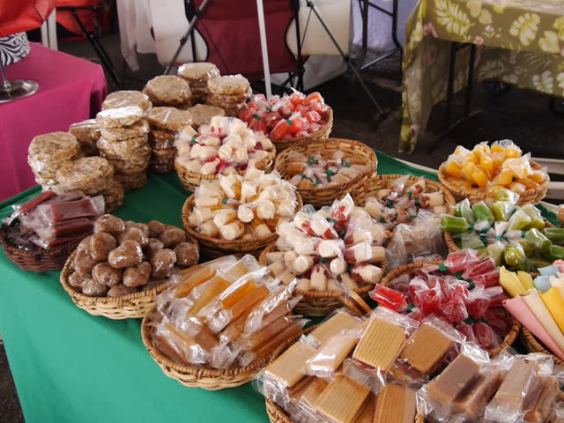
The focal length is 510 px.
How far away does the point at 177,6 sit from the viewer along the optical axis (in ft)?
13.8

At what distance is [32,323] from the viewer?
5.05ft

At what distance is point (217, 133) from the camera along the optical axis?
1.70 metres

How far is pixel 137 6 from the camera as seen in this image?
4850 millimetres

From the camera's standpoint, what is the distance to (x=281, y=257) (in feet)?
4.26

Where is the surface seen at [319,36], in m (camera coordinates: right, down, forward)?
(0.32, -1.46, 4.22)

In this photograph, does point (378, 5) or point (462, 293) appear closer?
point (462, 293)

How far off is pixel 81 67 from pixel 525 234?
7.32 feet

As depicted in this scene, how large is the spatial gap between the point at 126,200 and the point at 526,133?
334 cm

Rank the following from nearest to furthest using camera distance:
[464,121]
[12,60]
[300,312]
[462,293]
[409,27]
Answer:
[462,293] → [300,312] → [12,60] → [409,27] → [464,121]

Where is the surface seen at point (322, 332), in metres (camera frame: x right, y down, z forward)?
(0.08, 0.25, 1.03)

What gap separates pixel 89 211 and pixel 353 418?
0.97m

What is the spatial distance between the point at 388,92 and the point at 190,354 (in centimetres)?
406

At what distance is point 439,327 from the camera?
1.00 meters

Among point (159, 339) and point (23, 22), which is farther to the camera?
point (23, 22)

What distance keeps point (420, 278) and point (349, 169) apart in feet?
2.06

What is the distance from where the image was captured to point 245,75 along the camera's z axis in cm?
368

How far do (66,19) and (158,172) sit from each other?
4124 millimetres

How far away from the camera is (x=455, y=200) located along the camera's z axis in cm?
152

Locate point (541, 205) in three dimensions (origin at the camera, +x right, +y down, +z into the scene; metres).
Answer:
(0.88, -0.02, 1.66)

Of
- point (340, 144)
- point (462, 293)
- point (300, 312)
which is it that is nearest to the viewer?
point (462, 293)

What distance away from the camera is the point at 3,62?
2345 millimetres

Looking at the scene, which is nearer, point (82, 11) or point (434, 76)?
point (434, 76)
